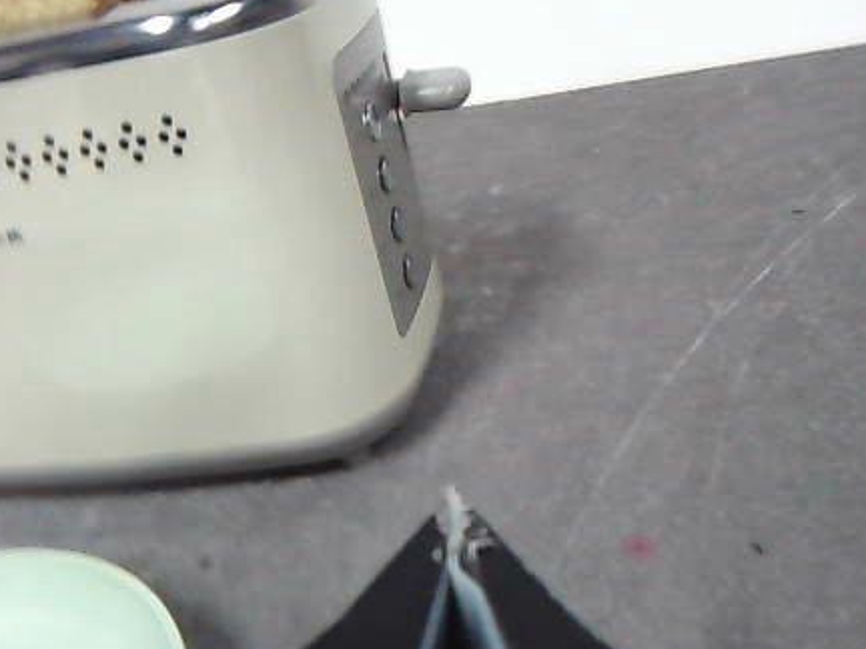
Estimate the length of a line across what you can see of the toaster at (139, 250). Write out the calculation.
Physical span ≈ 17.5 cm
Edge pixels: (113, 9), (164, 477)
Span in the image = √((164 - 113)² + (477 - 9)²) = 471 px
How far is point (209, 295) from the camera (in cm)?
31.2
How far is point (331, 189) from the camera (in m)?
0.31
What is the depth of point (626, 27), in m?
0.71
